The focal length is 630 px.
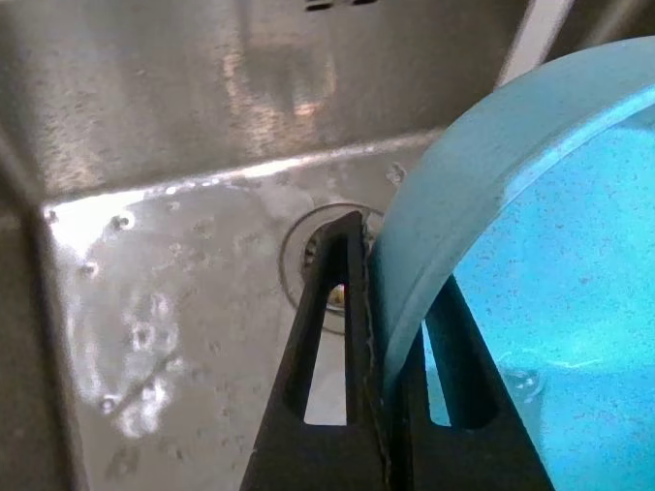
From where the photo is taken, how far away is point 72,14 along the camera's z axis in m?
0.354

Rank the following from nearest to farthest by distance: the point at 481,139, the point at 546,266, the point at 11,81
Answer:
the point at 481,139 < the point at 546,266 < the point at 11,81

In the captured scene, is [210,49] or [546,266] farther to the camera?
[210,49]

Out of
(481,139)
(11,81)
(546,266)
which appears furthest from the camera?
(11,81)

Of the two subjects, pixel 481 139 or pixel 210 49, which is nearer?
pixel 481 139

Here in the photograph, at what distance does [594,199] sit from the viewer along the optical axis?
0.495 feet

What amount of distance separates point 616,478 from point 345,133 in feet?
1.328

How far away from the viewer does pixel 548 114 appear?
4.08 inches

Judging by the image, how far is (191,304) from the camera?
486 millimetres

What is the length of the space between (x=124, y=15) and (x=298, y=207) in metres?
0.212

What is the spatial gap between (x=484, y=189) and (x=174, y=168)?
0.433m

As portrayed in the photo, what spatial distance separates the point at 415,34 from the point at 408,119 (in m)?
0.094

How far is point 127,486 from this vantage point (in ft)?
1.429

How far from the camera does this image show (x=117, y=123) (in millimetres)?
439

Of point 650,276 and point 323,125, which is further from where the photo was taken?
point 323,125

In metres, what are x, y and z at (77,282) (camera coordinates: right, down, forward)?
(-0.192, 0.028, 0.479)

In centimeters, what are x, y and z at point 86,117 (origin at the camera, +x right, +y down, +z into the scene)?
(-16.2, -8.6, 42.4)

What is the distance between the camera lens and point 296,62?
0.439m

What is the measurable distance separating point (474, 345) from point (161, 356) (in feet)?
1.326

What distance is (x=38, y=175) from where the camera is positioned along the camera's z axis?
45.9 cm

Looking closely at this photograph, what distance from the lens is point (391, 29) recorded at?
0.438 metres

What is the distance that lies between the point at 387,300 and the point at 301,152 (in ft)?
1.428

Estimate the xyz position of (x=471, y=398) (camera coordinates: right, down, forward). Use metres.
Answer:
(0.022, 0.023, 0.096)
